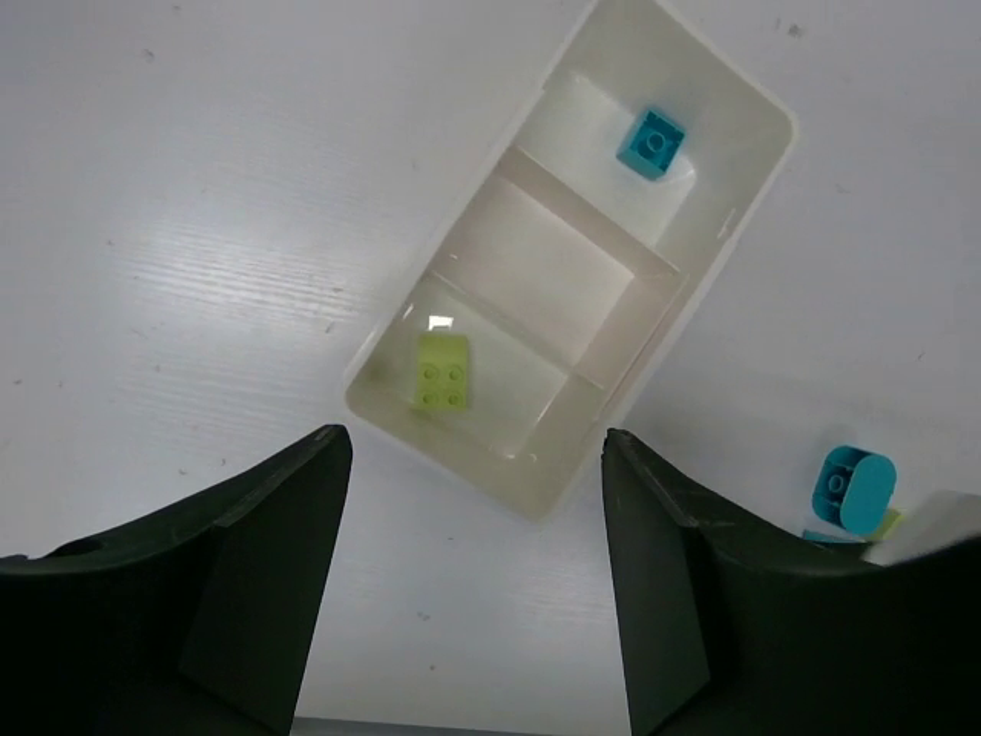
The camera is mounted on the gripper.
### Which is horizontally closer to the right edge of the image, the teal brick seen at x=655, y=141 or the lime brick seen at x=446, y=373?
The teal brick.

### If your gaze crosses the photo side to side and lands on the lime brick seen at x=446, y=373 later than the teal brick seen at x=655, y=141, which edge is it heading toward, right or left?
Left.

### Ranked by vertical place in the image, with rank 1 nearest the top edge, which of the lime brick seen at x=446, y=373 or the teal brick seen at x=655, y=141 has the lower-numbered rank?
The teal brick.

